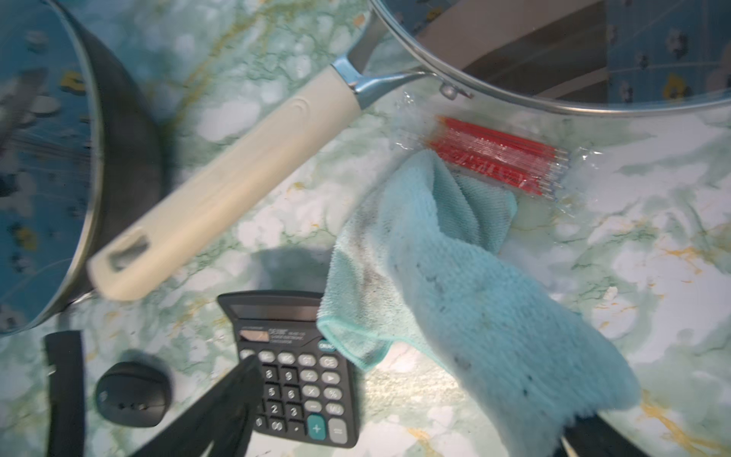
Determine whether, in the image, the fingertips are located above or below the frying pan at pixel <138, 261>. Below
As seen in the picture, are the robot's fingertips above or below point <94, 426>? Above
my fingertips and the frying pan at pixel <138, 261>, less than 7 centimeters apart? No
